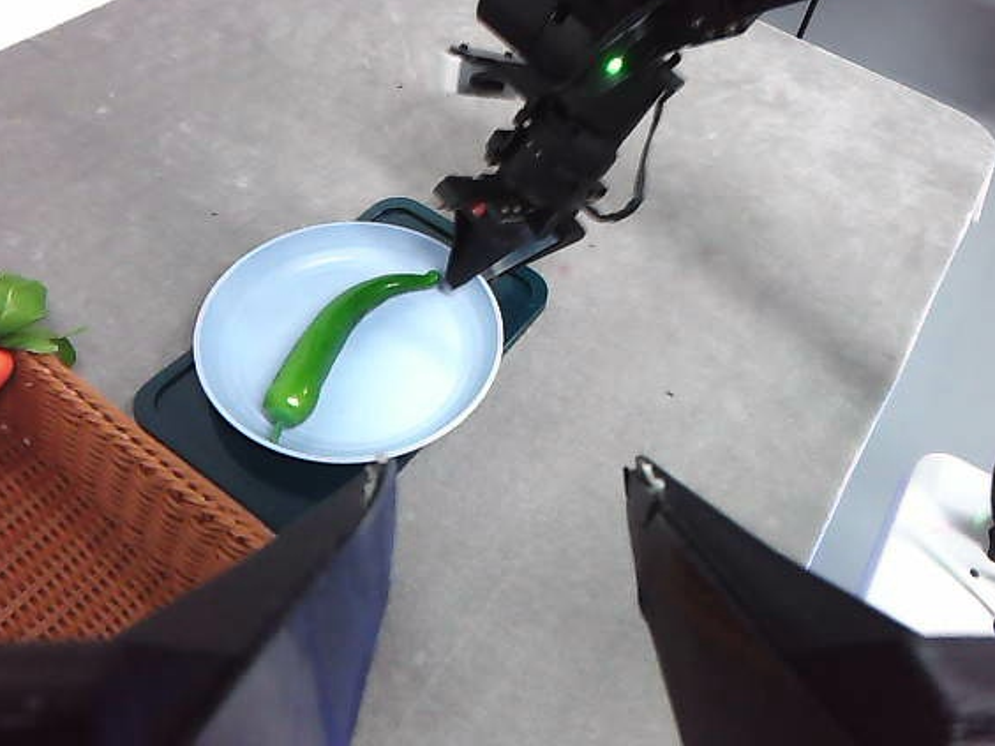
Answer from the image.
Query: In the camera view, is neither 'the gripper is right of the green pepper seen at column 295, row 392' nor 'the green pepper seen at column 295, row 392 is left of the gripper' false?
Result: yes
Query: Would pushing the green pepper seen at column 295, row 392 toward the gripper mean moving it rightward in the camera's view?
Result: yes
